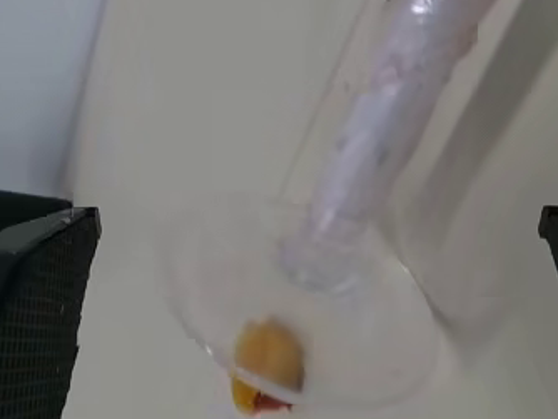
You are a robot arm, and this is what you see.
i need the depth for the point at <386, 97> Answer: 0.133m
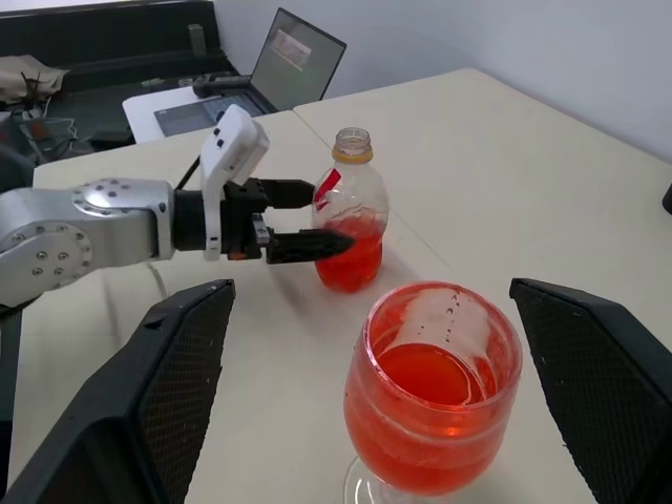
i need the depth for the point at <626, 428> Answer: 0.065m
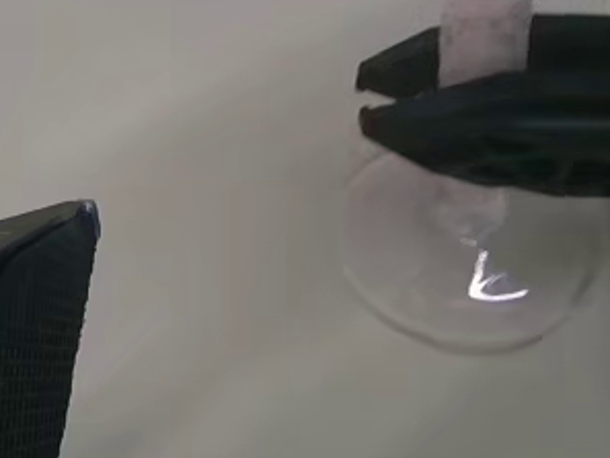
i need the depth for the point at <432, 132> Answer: 0.149m
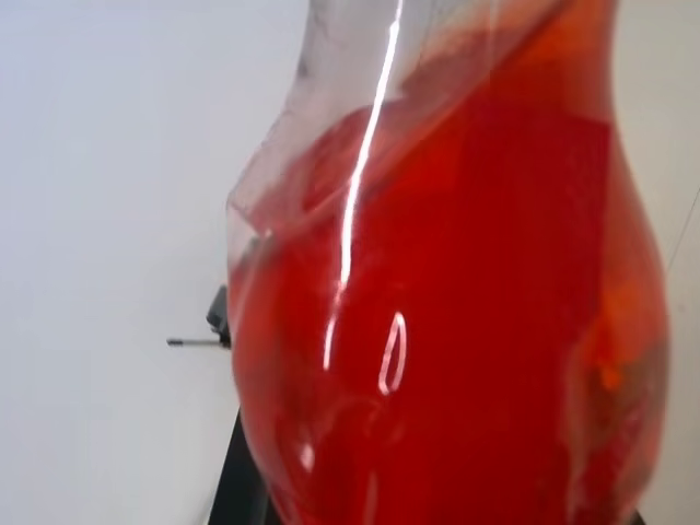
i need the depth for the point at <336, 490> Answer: 0.091m
